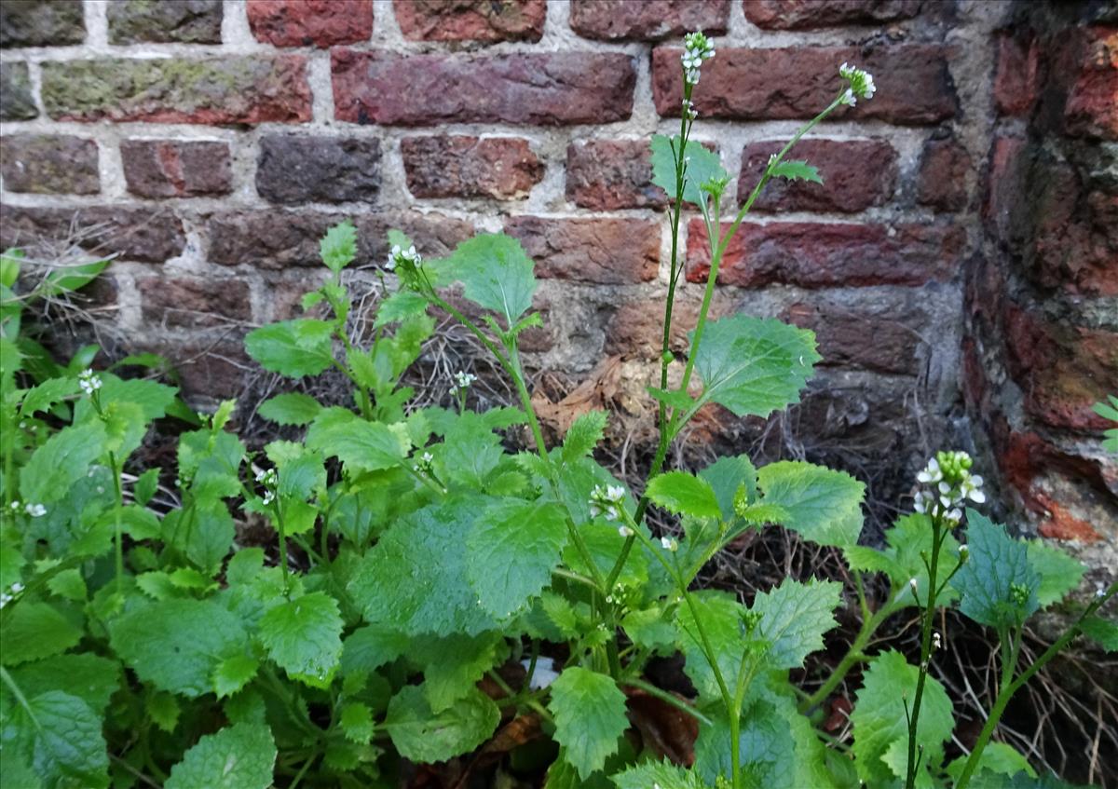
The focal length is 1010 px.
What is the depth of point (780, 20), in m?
0.717
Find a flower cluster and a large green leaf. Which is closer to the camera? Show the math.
Flower cluster: pixel (948, 485), depth ~ 40.2 cm
Large green leaf: pixel (754, 363), depth ~ 54.1 cm
Compare the depths: 40.2 < 54.1
Closer to the camera: flower cluster
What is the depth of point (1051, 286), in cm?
62.6
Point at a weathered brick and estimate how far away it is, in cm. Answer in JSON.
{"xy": [481, 88], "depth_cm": 76.4}
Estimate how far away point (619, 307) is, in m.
0.796
